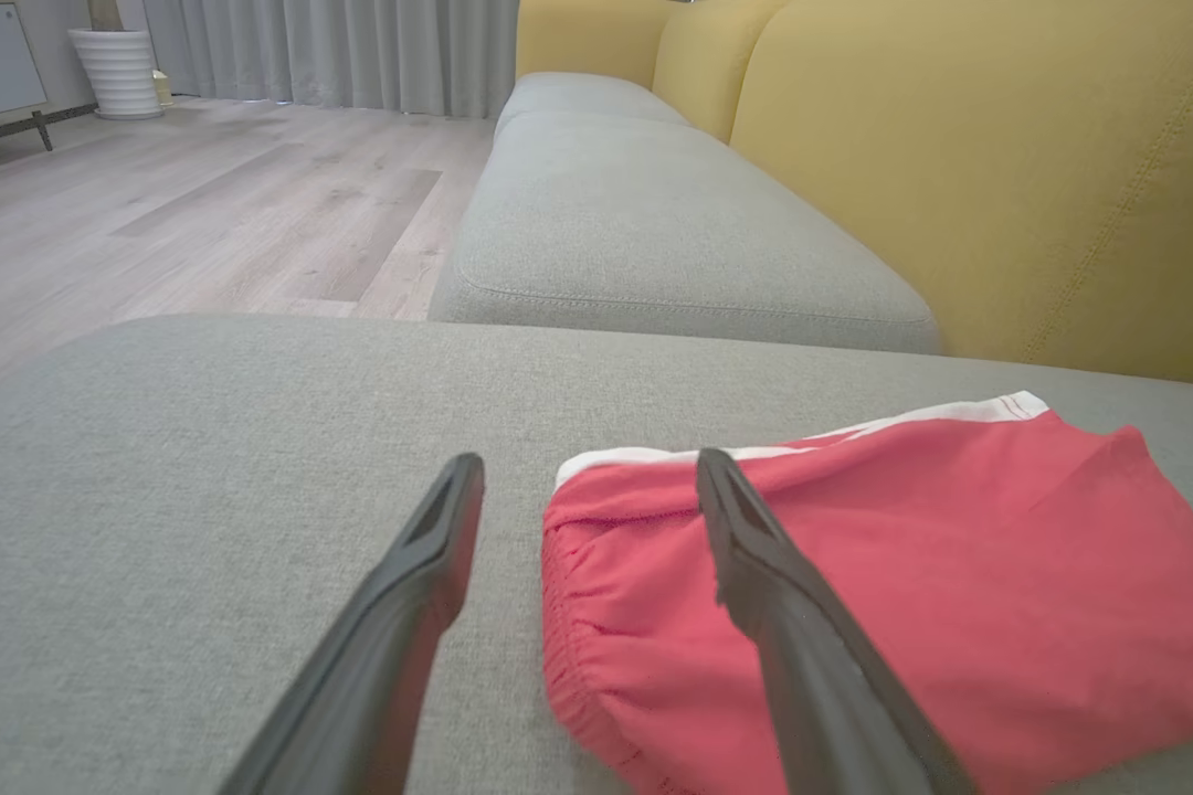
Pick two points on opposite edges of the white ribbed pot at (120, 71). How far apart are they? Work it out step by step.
Physical size ≈ 27.5 cm
Opposite edges: (89, 77), (152, 66)
Size in the image = √((152 − 89)² + (77 − 66)²) = 64 px
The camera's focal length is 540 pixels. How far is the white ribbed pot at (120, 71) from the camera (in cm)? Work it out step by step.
Distance = focal length × physical size / size in the image = 540 × 27.5 / 64 = 232.0 cm
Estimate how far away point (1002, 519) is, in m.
0.230
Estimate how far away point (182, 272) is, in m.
1.222
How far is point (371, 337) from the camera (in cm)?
36.4
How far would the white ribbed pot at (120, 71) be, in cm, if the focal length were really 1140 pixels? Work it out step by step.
Distance = focal length × physical size / size in the image = 1140 × 27.5 / 64 = 489.8 cm
